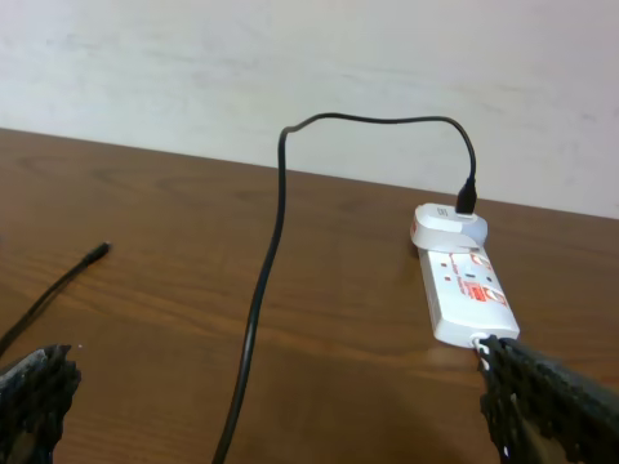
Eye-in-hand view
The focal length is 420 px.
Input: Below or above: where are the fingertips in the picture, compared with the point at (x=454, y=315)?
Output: In the picture, the fingertips are below the point at (x=454, y=315).
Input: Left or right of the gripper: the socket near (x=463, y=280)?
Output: Easy: right.
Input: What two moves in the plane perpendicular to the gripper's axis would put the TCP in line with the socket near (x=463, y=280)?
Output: You'd move 172 millimeters right and 125 millimeters down.
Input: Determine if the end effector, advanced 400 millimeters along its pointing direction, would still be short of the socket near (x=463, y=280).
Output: no
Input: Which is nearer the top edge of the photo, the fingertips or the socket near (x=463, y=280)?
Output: The socket near (x=463, y=280) is nearer the top of the photo than the fingertips.
